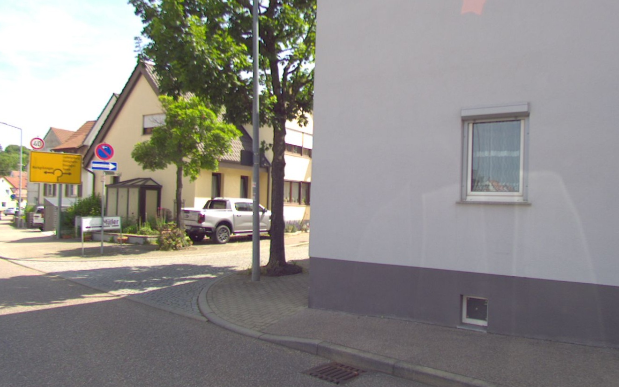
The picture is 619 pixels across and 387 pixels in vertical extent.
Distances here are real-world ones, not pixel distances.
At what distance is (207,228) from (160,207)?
15.4ft

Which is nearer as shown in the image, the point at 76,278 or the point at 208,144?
the point at 76,278

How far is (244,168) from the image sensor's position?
79.1ft

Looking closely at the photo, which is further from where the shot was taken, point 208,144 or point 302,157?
point 302,157

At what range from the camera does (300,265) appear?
33.8ft

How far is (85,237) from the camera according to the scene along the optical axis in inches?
859

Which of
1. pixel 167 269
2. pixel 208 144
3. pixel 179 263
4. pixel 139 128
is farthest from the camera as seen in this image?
pixel 139 128

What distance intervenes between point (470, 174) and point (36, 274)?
9721 mm

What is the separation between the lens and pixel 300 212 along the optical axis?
26462 millimetres

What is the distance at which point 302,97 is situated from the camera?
11.7 meters

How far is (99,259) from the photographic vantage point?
1429 centimetres

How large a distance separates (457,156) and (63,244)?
17.2 m

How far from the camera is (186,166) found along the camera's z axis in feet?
62.7

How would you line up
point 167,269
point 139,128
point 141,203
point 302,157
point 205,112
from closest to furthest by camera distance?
point 167,269, point 205,112, point 141,203, point 139,128, point 302,157

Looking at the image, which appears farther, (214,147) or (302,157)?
(302,157)

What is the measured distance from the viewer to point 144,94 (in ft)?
77.8

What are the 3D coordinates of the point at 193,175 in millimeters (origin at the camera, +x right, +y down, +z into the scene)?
(-4674, -712, 19197)

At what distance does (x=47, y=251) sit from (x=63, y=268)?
5.34m

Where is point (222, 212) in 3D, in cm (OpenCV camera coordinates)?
(-356, 76, 1948)

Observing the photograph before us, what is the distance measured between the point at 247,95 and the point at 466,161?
227 inches

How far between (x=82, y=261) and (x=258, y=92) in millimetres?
7691

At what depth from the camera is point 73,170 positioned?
2452 cm

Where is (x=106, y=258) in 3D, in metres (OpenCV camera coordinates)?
(-6.23, 1.93, 14.80)
